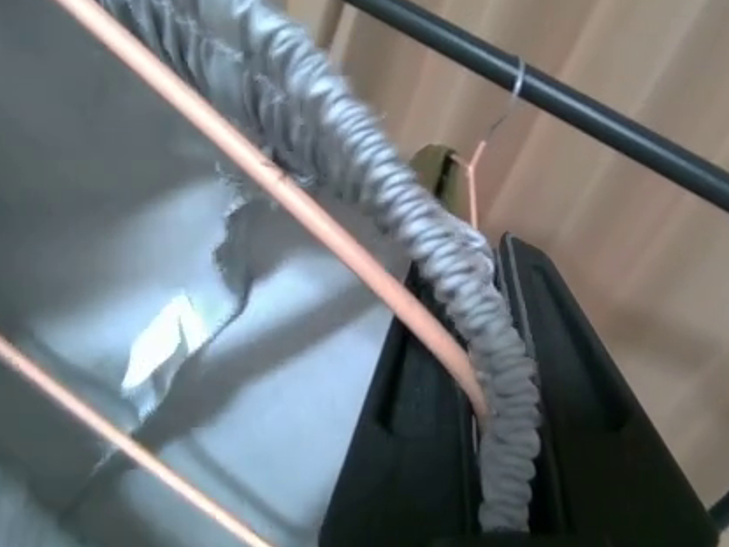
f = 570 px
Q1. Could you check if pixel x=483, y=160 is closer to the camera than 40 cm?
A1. No

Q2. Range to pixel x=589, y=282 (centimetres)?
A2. 64.6 cm

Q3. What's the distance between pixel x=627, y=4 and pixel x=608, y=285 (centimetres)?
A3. 29.8 cm

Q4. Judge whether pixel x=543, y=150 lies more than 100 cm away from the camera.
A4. No

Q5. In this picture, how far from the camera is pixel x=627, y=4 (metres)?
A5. 0.498 m

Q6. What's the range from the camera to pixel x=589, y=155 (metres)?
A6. 0.575 m

